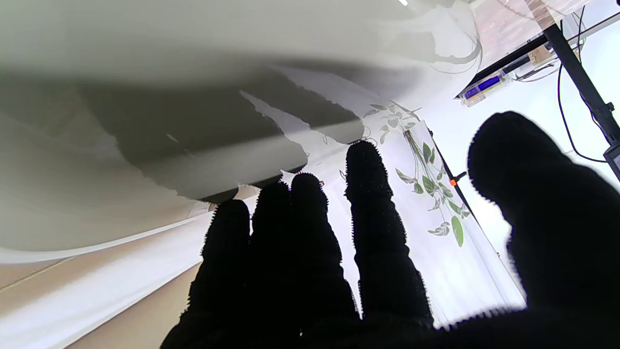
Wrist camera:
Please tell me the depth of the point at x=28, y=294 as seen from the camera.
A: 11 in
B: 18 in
A: 11 in
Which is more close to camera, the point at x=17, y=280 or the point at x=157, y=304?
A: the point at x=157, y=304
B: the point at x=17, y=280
B: the point at x=17, y=280
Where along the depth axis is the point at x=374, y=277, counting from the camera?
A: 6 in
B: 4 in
B: 4 in
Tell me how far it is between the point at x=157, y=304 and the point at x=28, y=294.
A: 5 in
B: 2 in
A: 5 in
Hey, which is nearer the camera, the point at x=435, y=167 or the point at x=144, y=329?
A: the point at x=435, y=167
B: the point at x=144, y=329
B: the point at x=144, y=329
